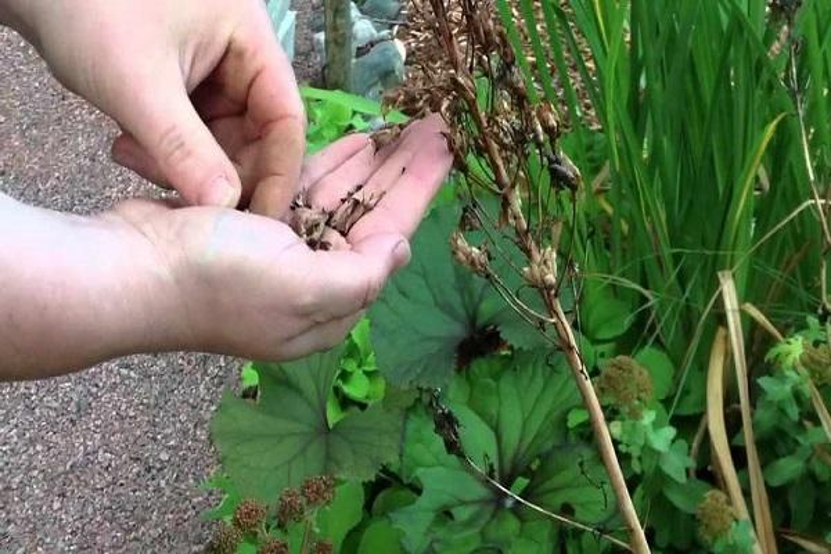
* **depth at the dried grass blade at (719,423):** 5.4ft
